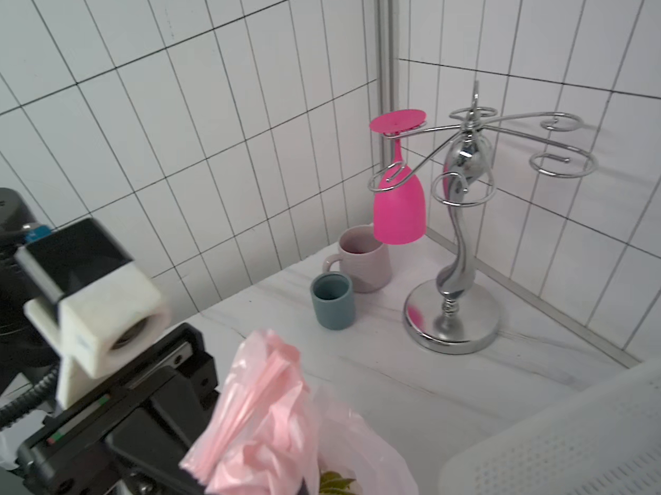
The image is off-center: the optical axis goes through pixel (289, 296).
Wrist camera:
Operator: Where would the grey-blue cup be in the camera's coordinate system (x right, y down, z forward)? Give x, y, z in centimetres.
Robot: (8.7, 0.6, 59.6)
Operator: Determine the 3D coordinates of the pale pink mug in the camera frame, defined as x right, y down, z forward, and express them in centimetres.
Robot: (14.7, -6.7, 63.8)
